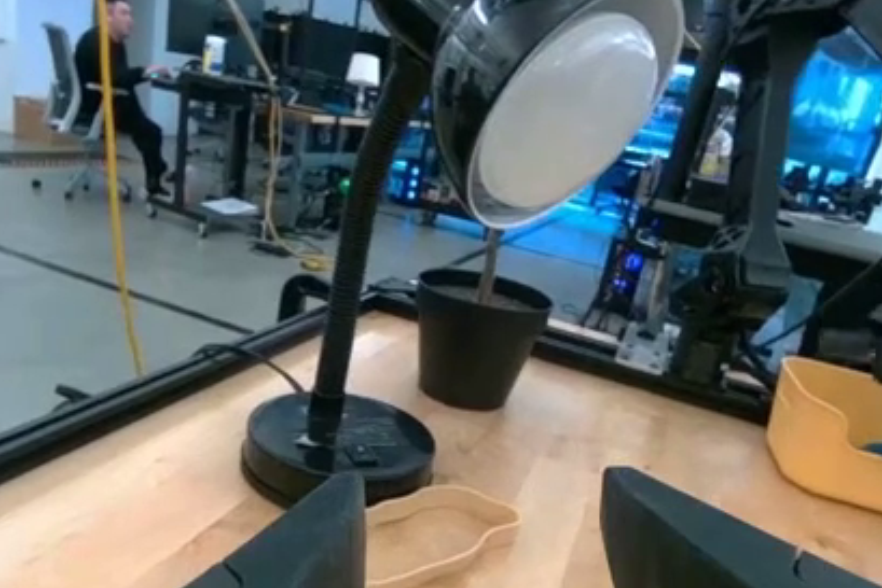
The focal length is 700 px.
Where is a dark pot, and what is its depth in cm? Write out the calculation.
Location: (479, 337)
Edges: (421, 329), (530, 354)
Span in pixels = sqrt((530 - 421)^2 + (354 - 329)^2) = 112 px
Actual span: about 9.5 cm
Depth = focal length * actual span / span in pixels = 700 * 9.5 / 112 = 59.4 cm
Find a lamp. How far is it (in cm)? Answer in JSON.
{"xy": [542, 50], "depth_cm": 28.1}
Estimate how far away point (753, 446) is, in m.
0.643
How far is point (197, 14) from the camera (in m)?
4.225
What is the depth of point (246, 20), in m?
4.162
